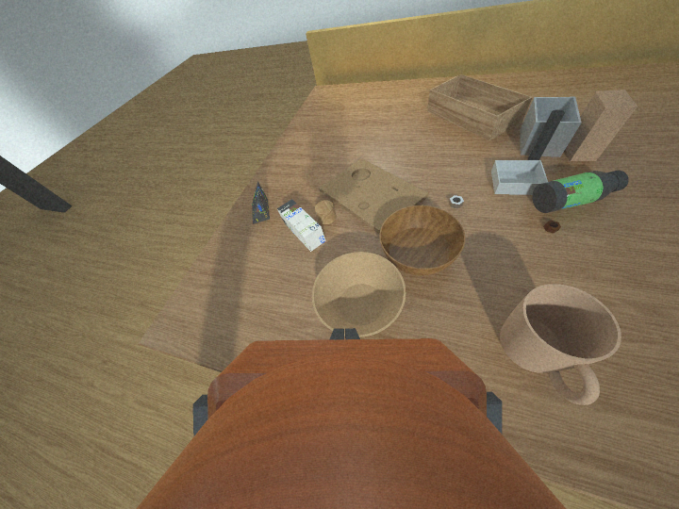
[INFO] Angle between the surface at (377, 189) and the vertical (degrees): 90°
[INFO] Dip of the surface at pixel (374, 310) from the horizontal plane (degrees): 1°
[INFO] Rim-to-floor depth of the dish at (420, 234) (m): 0.036 m
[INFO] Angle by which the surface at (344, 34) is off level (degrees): 90°
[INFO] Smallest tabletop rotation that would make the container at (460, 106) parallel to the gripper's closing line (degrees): 59°
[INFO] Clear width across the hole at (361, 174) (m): 0.038 m
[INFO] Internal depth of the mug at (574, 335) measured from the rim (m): 0.075 m
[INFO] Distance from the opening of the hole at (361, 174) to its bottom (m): 0.007 m
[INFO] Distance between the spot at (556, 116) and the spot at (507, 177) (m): 0.101 m
